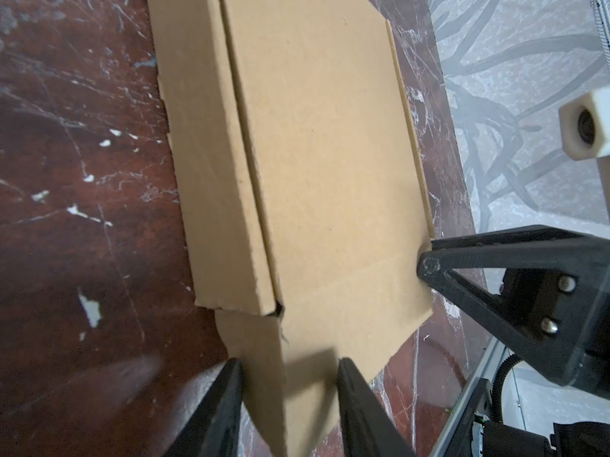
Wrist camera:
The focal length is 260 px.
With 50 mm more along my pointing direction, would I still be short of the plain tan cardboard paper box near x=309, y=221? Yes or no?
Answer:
No.
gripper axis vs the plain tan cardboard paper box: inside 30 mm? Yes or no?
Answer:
No.
